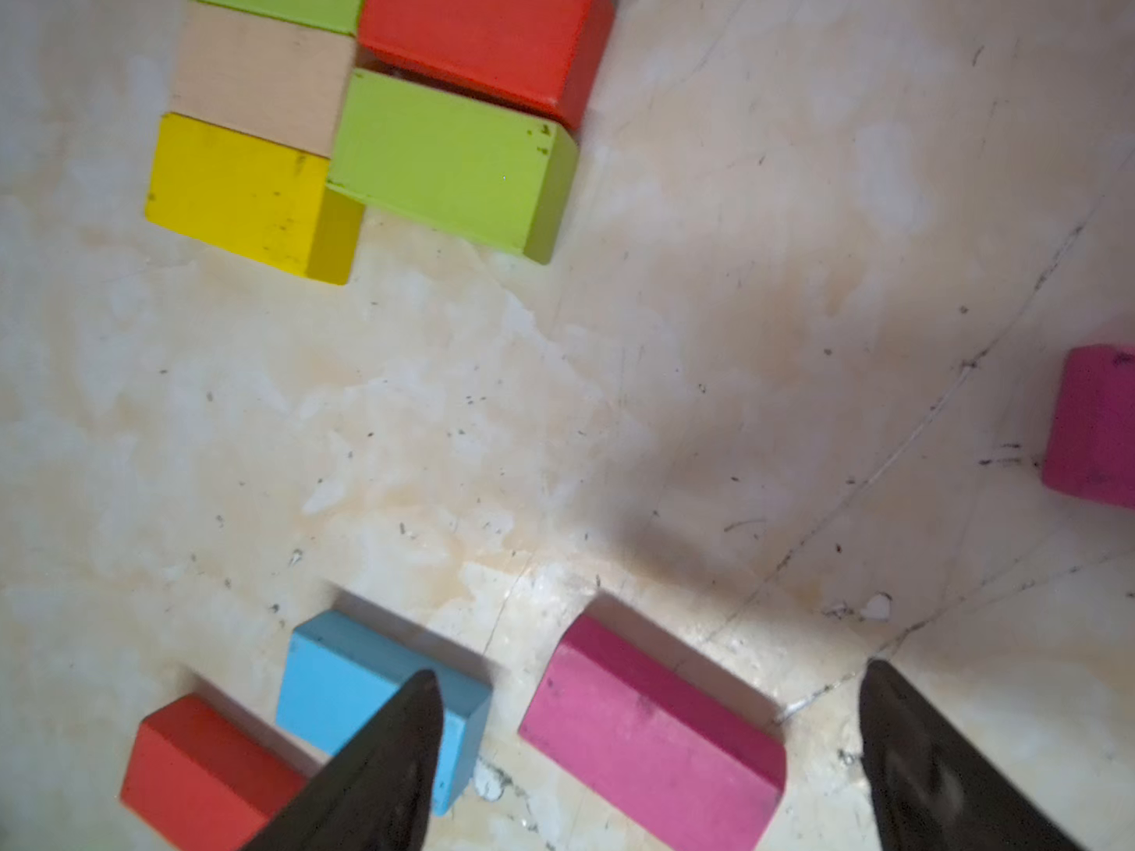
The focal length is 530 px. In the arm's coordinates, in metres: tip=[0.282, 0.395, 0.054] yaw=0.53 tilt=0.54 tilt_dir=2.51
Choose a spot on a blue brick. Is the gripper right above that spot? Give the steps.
Blue brick: at (348, 670)
Where the gripper would land: (681, 621)
Offset right in the image ≈ -0.090 m
Offset up in the image ≈ -0.016 m
Image right, in the arm's axes = (cos(yaw), sin(yaw)) = (cos(0.53), sin(0.53)) = (0.863, 0.506)
Image up, in the arm's axes = (-sin(yaw), cos(yaw)) = (-0.506, 0.863)
Move = offset right × image right + offset up × image up = -0.090 × (0.863, 0.506) + (-0.016) × (-0.506, 0.863) = (-0.070, -0.059) m
New position = tip + move = (0.282, 0.395) + (-0.070, -0.059) = (0.212, 0.336) m
Length of the move = √((-0.070)² + (-0.059)²) = 0.092 m
Lined up (within 0.02 m)? 0.092 ≥ 0.02, so no
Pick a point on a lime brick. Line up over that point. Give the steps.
Lime brick: at (446, 159)
Where the gripper would land: (681, 621)
Offset right in the image ≈ -0.056 m
Offset up in the image ≈ 0.109 m
Image right, in the arm's axes = (cos(yaw), sin(yaw)) = (cos(0.53), sin(0.53)) = (0.863, 0.506)
Image up, in the arm's axes = (-sin(yaw), cos(yaw)) = (-0.506, 0.863)
Move = offset right × image right + offset up × image up = -0.056 × (0.863, 0.506) + 0.109 × (-0.506, 0.863) = (-0.103, 0.066) m
New position = tip + move = (0.282, 0.395) + (-0.103, 0.066) = (0.179, 0.461) m
Length of the move = √((-0.103)² + 0.066²) = 0.122 m
Lined up before the move (within 0.02 m)? 0.122 ≥ 0.02, so no
